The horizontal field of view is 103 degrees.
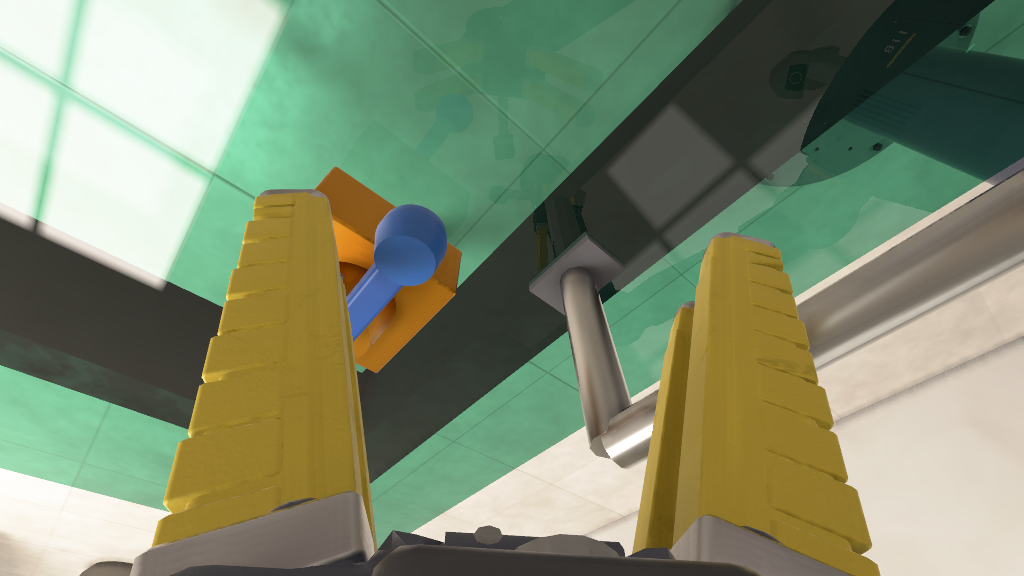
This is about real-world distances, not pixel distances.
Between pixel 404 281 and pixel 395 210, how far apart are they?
2.9cm

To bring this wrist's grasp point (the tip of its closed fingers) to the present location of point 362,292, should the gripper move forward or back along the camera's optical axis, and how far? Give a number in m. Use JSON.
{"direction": "forward", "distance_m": 0.027}

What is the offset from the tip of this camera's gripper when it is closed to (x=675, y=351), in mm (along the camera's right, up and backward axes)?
(50, -29, 15)

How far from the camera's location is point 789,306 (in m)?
0.103

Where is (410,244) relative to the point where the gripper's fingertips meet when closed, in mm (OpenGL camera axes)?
(-41, 8, -11)

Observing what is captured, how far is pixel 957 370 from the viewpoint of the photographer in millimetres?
1568

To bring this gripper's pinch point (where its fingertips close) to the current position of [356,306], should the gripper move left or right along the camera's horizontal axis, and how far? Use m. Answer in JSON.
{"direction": "left", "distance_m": 0.070}

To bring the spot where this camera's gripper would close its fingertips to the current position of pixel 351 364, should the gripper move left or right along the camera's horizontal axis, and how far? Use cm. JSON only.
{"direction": "left", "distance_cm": 4.7}

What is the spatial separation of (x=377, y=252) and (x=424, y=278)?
2.1 centimetres

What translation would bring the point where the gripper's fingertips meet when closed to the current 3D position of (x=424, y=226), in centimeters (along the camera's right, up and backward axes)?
(-3.7, 1.6, -1.6)

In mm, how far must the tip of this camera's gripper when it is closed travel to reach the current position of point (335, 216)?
110

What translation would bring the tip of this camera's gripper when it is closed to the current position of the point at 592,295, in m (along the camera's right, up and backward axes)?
(0.051, -0.013, -0.127)

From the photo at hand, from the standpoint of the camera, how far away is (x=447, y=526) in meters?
2.345

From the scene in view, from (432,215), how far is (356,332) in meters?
0.066

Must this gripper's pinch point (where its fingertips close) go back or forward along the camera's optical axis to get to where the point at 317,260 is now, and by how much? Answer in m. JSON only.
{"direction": "back", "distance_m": 0.046}

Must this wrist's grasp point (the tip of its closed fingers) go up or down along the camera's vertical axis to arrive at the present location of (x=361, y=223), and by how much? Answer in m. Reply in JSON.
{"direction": "up", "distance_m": 0.025}

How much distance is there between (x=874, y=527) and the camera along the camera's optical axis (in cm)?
151.8

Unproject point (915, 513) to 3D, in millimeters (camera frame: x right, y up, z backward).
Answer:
(1431, -800, -1457)

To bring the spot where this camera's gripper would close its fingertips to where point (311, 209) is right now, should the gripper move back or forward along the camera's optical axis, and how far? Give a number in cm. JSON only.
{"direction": "back", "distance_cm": 2.8}

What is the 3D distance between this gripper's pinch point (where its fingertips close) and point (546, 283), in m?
0.163
